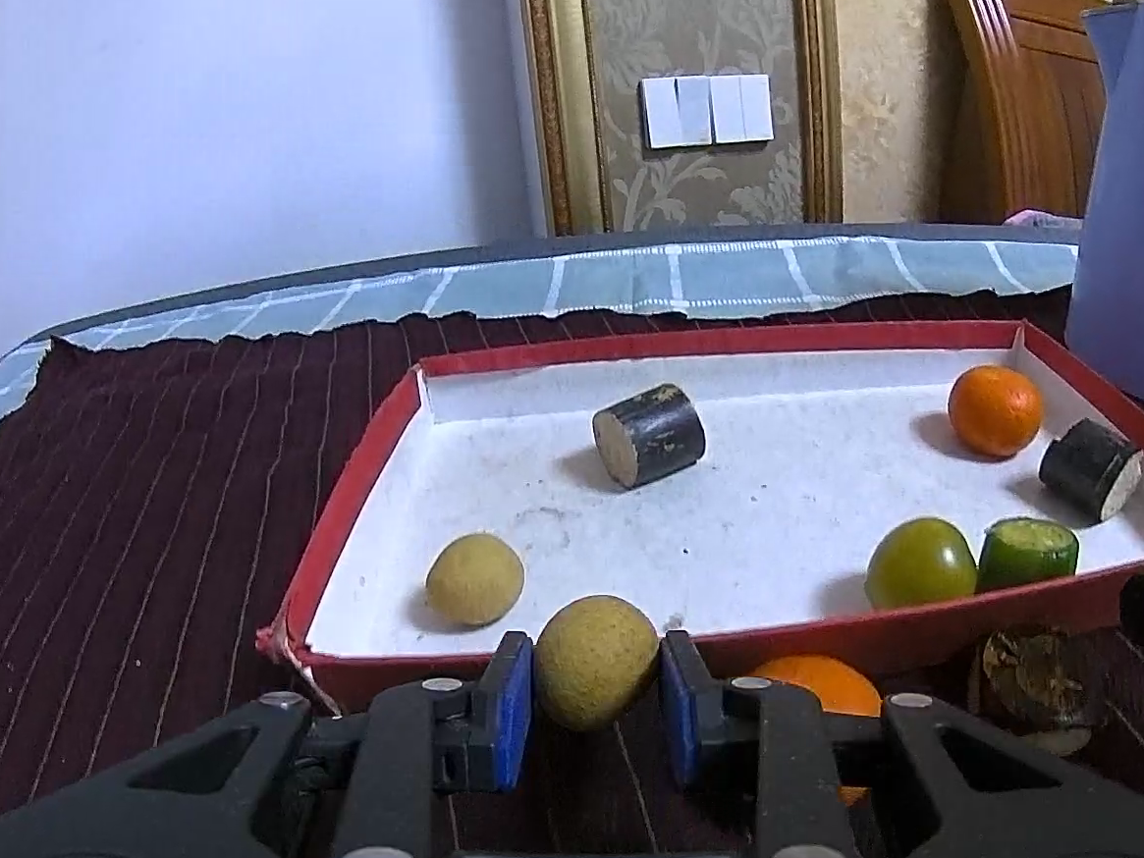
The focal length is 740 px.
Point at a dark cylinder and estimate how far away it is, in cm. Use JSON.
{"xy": [649, 437], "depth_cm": 27.9}
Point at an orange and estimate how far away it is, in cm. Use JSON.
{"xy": [996, 410], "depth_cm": 27.4}
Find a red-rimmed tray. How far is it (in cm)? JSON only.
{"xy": [367, 489], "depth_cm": 26.8}
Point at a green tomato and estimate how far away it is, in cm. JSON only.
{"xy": [919, 564], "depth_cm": 19.8}
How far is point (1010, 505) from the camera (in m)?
0.258
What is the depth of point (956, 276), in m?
0.491
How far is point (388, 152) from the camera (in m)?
0.845
